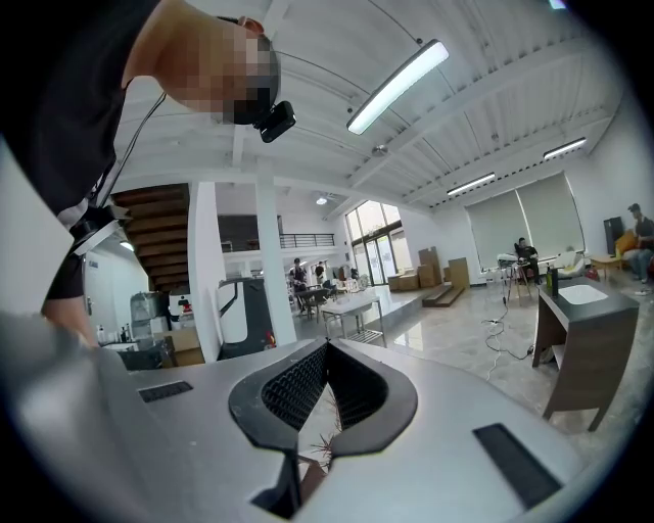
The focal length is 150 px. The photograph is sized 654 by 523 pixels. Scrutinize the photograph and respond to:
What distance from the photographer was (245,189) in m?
4.86

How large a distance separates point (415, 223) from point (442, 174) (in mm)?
2489

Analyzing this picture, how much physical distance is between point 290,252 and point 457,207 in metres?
5.59

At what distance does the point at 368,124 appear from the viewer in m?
1.14

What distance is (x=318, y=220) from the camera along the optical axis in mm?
5883

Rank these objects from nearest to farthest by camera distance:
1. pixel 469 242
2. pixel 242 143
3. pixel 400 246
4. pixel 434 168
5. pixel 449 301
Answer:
pixel 242 143
pixel 434 168
pixel 449 301
pixel 469 242
pixel 400 246

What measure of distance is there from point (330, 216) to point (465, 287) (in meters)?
5.29

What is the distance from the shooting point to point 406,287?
15.290 ft

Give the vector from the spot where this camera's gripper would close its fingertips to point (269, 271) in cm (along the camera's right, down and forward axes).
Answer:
(-64.0, 2.1, 152.6)

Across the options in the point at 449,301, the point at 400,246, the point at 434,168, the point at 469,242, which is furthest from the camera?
the point at 400,246

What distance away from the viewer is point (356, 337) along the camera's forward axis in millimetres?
2066

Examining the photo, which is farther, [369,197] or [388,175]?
[369,197]

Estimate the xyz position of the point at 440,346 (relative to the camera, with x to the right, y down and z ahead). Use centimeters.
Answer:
(147.0, 107.7, 161.7)

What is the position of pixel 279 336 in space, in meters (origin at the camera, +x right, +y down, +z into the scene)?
(-0.528, 0.782, 1.546)

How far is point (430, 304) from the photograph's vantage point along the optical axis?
324.4cm

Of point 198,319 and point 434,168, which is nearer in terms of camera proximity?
point 198,319

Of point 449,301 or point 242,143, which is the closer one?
point 242,143

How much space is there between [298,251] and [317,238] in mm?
898

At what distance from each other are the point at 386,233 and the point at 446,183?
2920 millimetres

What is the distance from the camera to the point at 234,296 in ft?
5.74

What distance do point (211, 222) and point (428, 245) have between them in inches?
237.94

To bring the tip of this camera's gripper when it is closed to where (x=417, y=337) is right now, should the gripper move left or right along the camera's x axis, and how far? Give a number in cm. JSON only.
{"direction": "right", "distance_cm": 138.0}

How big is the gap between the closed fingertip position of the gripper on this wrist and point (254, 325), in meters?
2.05

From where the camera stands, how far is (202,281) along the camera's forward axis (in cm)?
160.8

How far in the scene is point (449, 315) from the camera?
247.9cm

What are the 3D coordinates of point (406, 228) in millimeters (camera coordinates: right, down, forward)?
(2817, -1310, 5179)

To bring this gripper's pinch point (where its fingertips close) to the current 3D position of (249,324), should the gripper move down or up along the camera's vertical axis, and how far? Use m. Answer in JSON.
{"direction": "down", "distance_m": 0.705}
